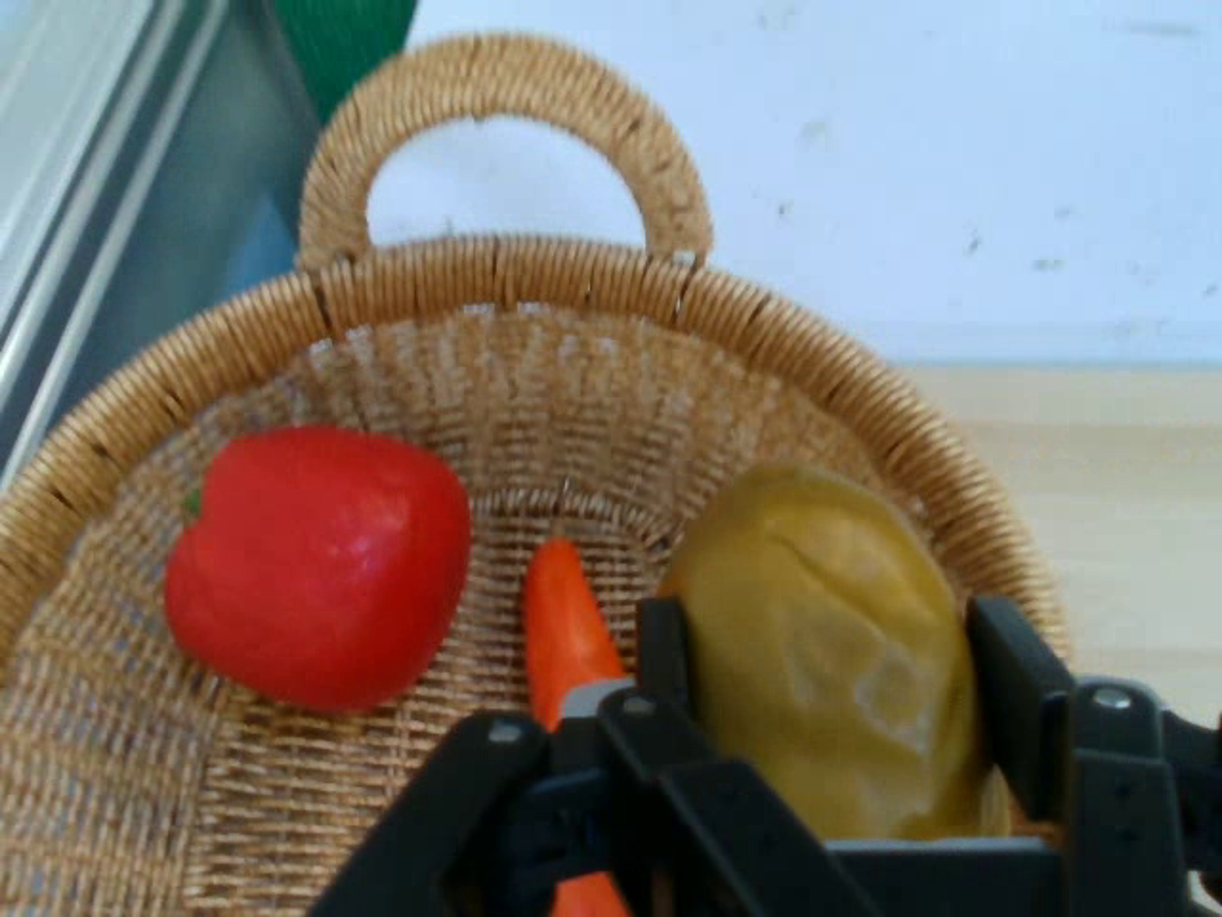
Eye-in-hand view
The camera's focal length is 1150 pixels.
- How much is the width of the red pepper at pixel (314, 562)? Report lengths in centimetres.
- approx. 7.0 cm
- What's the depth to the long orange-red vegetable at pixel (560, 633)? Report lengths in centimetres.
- approx. 30.4 cm
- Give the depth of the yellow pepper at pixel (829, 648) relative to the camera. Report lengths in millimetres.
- approx. 167 mm
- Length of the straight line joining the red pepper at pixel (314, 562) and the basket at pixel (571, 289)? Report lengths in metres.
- approx. 0.102 m
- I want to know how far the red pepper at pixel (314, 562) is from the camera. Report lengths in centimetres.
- approx. 27.8 cm
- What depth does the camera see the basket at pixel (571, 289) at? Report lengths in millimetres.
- approx. 318 mm
